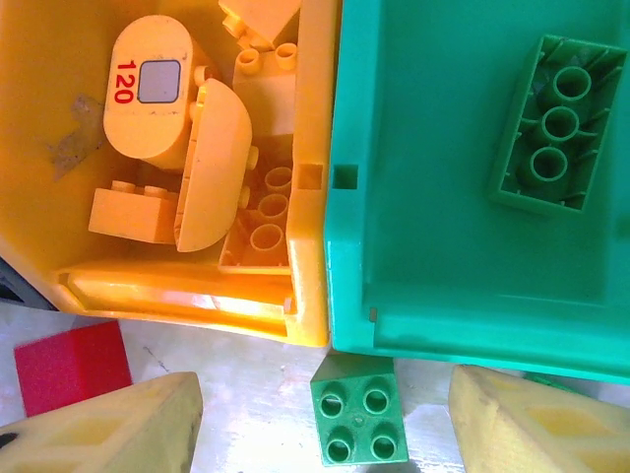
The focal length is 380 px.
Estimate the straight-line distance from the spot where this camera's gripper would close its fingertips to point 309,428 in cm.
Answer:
10.1

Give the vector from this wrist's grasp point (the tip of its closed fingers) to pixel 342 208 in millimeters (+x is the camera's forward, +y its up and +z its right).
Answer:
(8, 44, 5)

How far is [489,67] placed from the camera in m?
0.170

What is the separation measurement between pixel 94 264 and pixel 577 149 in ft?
0.667

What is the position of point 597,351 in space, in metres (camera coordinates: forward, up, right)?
(0.124, -0.037, 0.091)

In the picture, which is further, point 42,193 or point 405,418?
point 405,418

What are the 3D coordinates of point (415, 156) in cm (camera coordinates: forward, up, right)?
(17.4, 3.7, 4.5)

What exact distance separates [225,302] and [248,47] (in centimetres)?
11.3

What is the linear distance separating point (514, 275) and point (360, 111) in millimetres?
109

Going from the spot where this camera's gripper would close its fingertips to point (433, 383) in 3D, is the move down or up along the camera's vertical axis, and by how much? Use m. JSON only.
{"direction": "down", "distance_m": 0.029}

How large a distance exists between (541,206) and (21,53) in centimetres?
19.6

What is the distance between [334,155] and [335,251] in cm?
2.6

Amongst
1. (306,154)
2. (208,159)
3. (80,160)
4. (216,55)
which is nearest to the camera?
(306,154)

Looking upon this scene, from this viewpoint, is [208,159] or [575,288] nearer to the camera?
[208,159]

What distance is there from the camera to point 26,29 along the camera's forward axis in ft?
0.436

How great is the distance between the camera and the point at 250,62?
153 millimetres

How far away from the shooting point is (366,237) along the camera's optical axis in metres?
0.109

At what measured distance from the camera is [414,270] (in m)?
0.171

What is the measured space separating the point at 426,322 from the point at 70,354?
0.154 metres

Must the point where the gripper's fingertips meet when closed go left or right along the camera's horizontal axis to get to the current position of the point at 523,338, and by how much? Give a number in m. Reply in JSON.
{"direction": "right", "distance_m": 0.067}

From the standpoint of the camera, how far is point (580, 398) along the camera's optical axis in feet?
0.232

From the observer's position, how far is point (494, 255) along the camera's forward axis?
0.166 m

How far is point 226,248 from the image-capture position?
0.146 meters

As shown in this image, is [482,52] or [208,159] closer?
[208,159]

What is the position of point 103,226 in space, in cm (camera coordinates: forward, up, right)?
(16.3, 0.5, -9.2)

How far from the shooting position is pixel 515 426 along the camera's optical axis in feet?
0.206

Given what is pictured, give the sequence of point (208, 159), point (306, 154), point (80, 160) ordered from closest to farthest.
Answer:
point (306, 154), point (208, 159), point (80, 160)
